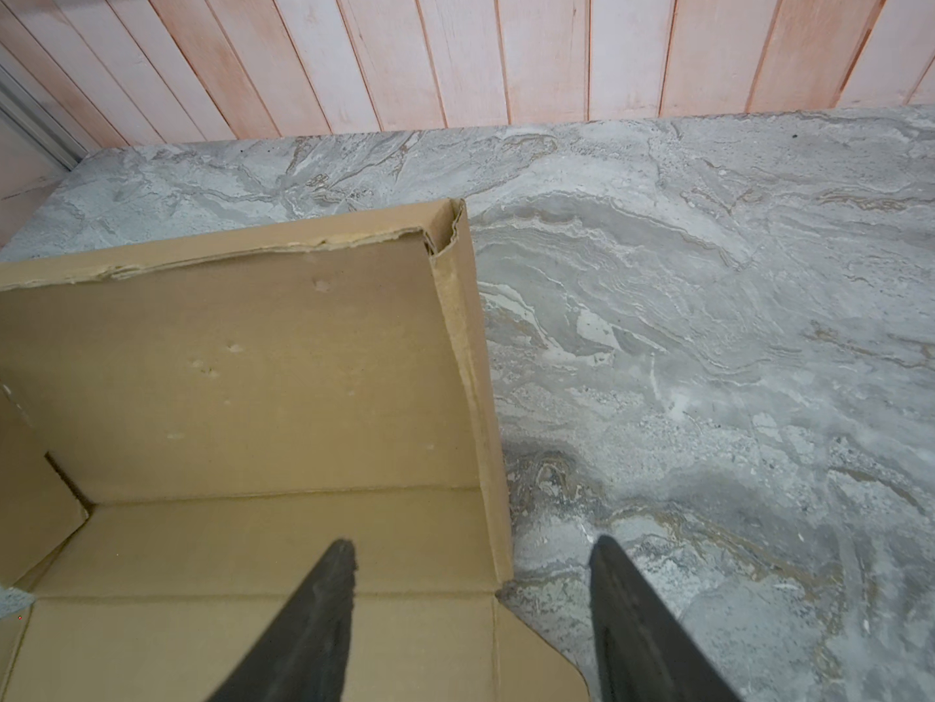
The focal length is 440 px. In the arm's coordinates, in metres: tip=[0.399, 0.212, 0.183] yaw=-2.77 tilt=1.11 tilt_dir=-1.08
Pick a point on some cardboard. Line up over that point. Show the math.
Cardboard: pixel (249, 388)
Spot straight below the gripper: (538, 612)
Gap right in the image ≈ -0.129 m
Gap up in the image ≈ 0.088 m
Image right, in the arm's axes = (cos(yaw), sin(yaw)) = (cos(-2.77), sin(-2.77)) = (-0.932, -0.363)
Image up, in the arm's axes = (-sin(yaw), cos(yaw)) = (0.363, -0.932)
Move = gap right × image right + gap up × image up = -0.129 × (-0.932, -0.363) + 0.088 × (0.363, -0.932) = (0.152, -0.035) m
New position = tip + move = (0.399, 0.212) + (0.152, -0.035) = (0.551, 0.177) m
Distance to move = √(0.152² + (-0.035)²) = 0.156 m
Lined up to begin with (within 0.02 m)? 0.156 ≥ 0.02, so no
